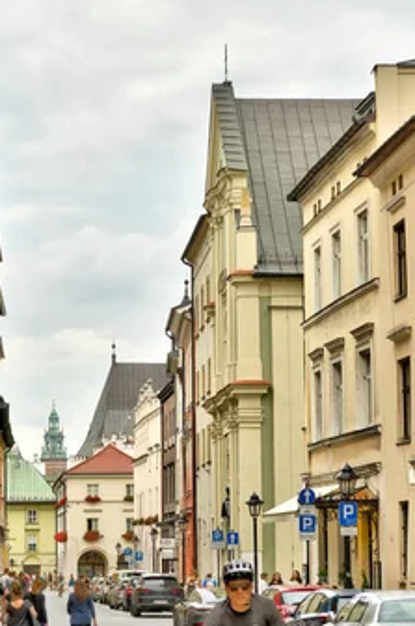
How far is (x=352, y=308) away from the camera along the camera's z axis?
4252 cm

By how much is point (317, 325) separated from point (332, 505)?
575 centimetres

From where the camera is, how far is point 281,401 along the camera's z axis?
63.3 meters

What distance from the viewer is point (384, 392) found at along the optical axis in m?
38.8

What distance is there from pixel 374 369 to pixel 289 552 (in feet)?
69.4

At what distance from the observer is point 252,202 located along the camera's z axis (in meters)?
64.2

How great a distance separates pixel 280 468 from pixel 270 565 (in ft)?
13.6

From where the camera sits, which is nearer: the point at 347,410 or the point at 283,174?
the point at 347,410

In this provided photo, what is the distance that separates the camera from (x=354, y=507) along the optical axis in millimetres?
34320

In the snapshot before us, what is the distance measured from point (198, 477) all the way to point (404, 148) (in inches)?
1756

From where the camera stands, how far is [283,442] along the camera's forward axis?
6338 cm

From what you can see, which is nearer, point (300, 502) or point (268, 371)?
point (300, 502)

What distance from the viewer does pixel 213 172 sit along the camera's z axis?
230 feet

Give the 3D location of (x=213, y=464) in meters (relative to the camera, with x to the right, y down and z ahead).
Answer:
(0.23, 6.35, 72.22)

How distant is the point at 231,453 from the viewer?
2577 inches

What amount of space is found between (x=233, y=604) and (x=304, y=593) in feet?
79.3

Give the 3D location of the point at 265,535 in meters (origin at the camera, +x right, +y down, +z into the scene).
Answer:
(2.03, 7.85, 61.00)

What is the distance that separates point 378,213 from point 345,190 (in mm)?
3531

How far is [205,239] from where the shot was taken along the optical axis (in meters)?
74.2

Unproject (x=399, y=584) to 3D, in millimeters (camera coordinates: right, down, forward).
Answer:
(4108, 5805, 37137)

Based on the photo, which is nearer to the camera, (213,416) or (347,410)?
(347,410)
